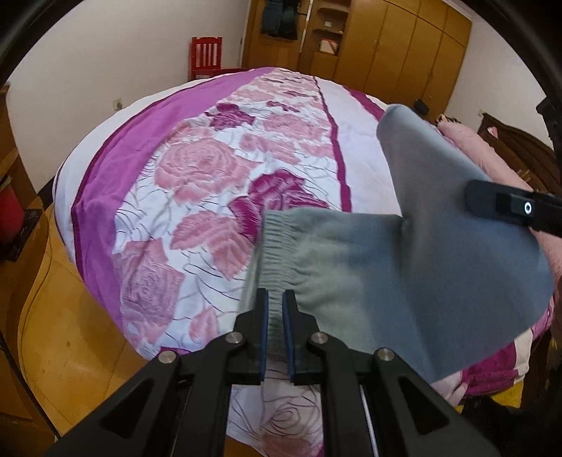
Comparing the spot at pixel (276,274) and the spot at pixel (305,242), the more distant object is the spot at pixel (305,242).
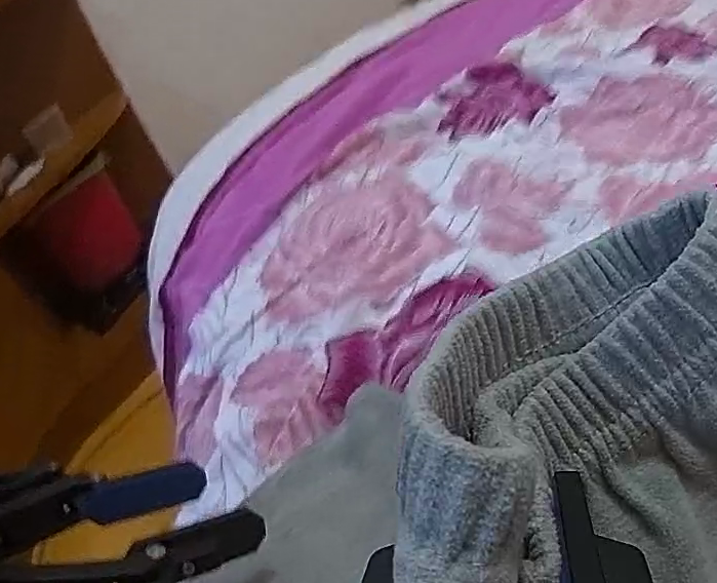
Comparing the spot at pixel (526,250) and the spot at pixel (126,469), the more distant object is the spot at pixel (126,469).
